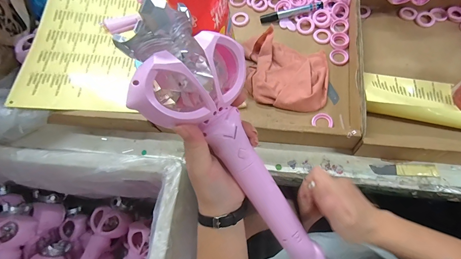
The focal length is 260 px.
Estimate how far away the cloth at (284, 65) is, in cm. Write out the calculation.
Edges: (272, 26), (272, 106)
Actual size: about 15.2 cm
Apparent size = 106 - 26 = 80 px
Depth = focal length * actual size / apparent size = 260 * 15.2 / 80 = 49.4 cm
